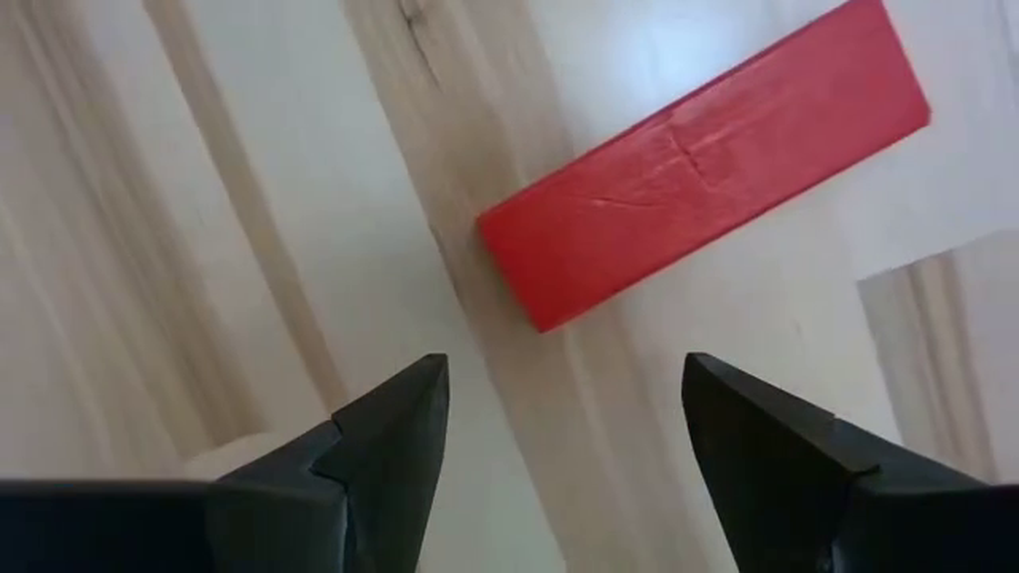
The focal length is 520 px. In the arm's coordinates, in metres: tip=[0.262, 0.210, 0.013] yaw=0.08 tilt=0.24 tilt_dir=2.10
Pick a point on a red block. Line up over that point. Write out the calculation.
Red block: at (819, 102)
Going straight down, the gripper lands at: (572, 354)
Offset right in the picture ≈ 0.048 m
Offset up in the picture ≈ 0.056 m
Picture right, in the arm's axes = (cos(yaw), sin(yaw)) = (cos(0.08), sin(0.08)) = (0.997, 0.080)
Picture up, in the arm's axes = (-sin(yaw), cos(yaw)) = (-0.080, 0.997)
Move = offset right × picture right + offset up × picture up = 0.048 × (0.997, 0.080) + 0.056 × (-0.080, 0.997) = (0.043, 0.060) m
Target = tip + move = (0.262, 0.210) + (0.043, 0.060) = (0.305, 0.270) m
Distance to move = √(0.043² + 0.060²) = 0.074 m
Lined up to begin with (within 0.02 m)? 0.074 ≥ 0.02, so no
